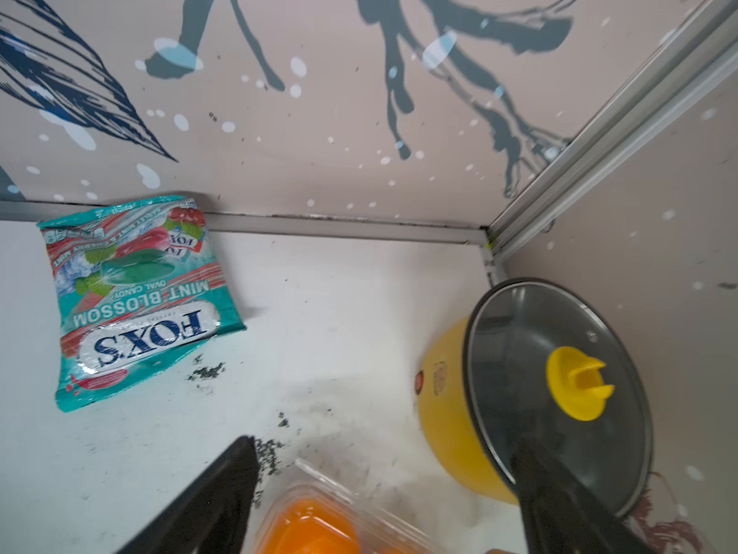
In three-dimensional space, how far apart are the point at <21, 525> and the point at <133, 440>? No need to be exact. About 3 inches
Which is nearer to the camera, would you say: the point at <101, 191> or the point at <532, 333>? The point at <532, 333>
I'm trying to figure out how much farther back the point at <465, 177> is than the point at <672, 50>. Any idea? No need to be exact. About 5 inches
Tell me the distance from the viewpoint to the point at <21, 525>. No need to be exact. About 9 inches
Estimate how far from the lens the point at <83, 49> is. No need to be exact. About 9 inches
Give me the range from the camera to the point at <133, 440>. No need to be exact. About 10 inches
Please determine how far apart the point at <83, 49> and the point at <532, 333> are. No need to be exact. About 15 inches
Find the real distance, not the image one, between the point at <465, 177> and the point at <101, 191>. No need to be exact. About 16 inches
